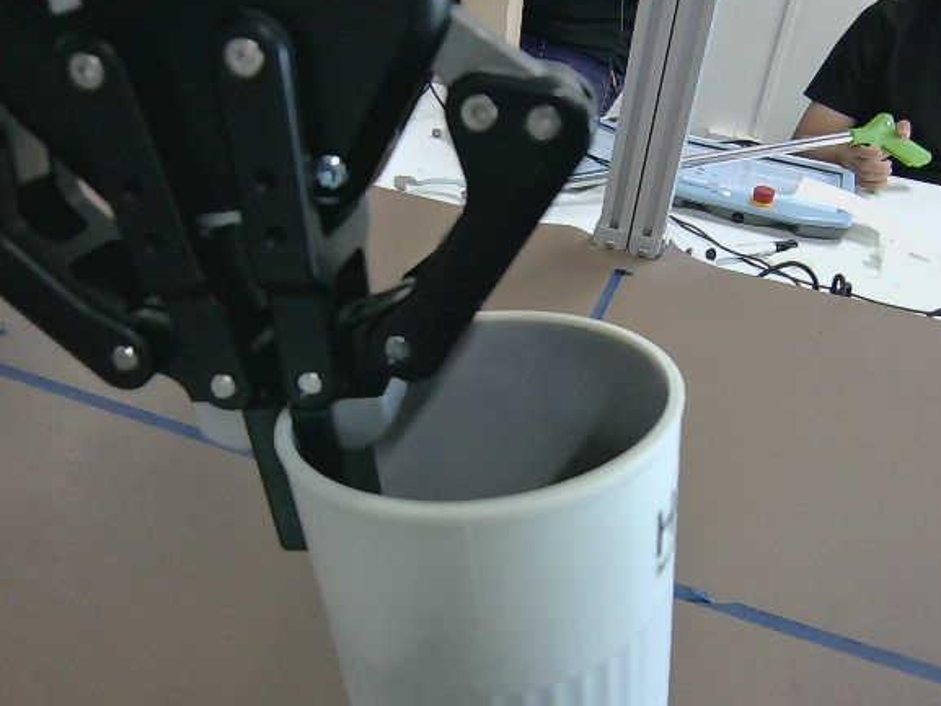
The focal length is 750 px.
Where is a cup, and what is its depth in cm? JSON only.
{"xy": [498, 589], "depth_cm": 13.9}
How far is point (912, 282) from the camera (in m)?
0.966
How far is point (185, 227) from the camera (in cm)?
13.3
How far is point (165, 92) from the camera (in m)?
0.124
